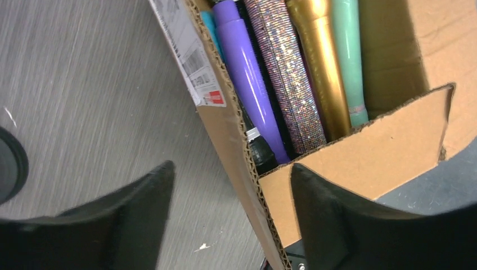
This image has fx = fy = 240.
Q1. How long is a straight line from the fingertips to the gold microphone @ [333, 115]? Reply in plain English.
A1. 17.4 cm, roughly.

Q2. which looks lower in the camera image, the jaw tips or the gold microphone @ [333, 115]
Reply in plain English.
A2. The jaw tips are lower in the camera image.

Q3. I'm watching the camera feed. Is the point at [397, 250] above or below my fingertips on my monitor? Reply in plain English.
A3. The point at [397, 250] appears below the fingertips in the 2D image.

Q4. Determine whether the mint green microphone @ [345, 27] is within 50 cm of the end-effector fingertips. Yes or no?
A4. yes

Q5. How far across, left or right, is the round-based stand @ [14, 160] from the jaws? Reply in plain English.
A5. 25.6 cm to the left, more or less.

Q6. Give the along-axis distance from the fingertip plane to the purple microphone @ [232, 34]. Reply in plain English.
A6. 15.2 cm from the fingertips.

